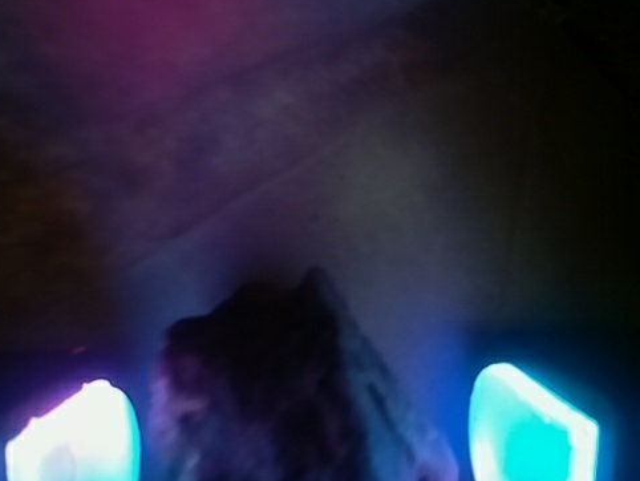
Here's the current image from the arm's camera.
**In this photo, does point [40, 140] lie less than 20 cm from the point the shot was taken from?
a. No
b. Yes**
b. Yes

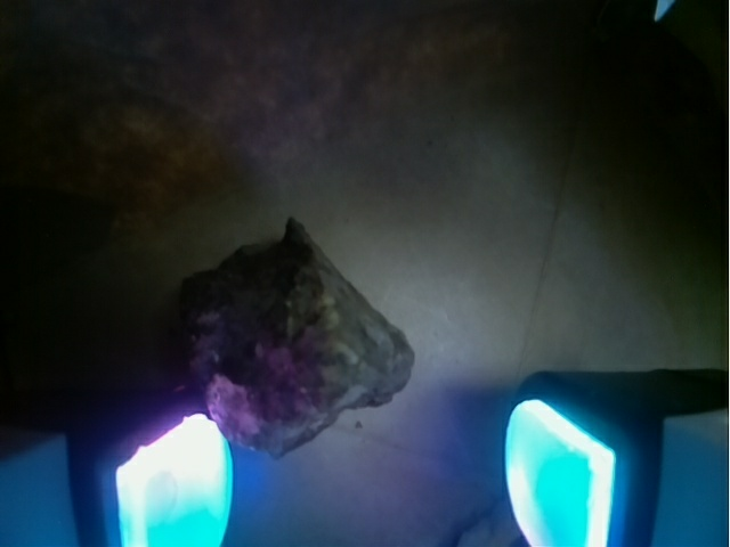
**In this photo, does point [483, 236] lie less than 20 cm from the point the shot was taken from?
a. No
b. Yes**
b. Yes

